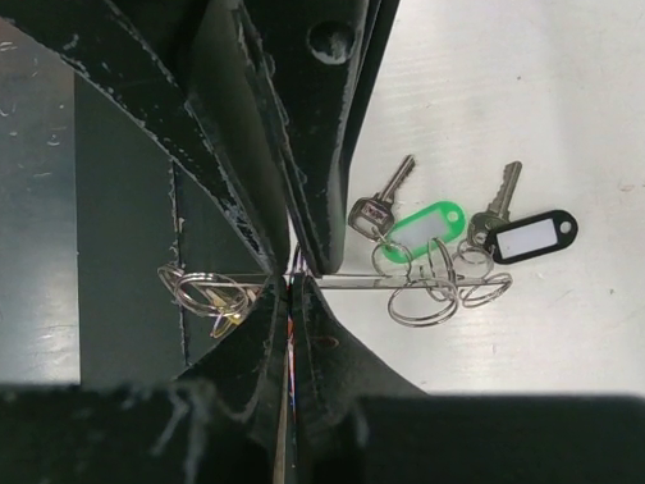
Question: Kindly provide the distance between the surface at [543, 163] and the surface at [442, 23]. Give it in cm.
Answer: 9.9cm

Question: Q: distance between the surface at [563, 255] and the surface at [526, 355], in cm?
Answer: 5.6cm

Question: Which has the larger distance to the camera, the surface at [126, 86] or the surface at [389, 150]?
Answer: the surface at [389, 150]

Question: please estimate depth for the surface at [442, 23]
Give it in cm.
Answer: 31.9cm

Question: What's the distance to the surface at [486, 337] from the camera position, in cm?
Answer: 29.8cm

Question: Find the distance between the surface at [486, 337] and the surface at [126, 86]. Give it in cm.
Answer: 24.9cm

